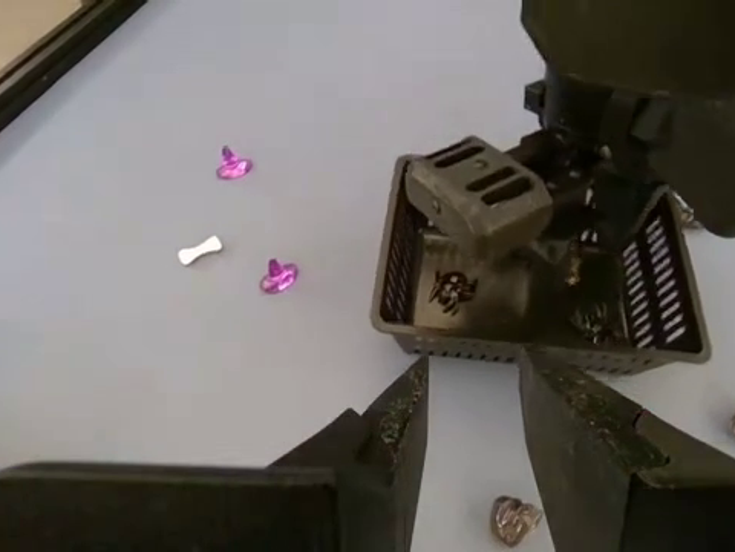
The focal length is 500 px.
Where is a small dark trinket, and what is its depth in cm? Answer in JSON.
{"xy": [454, 290], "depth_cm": 29.3}
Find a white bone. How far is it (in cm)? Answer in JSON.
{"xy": [189, 255], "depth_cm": 30.0}
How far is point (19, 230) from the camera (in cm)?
30.9
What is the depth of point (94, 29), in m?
0.411
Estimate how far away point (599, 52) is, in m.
0.115
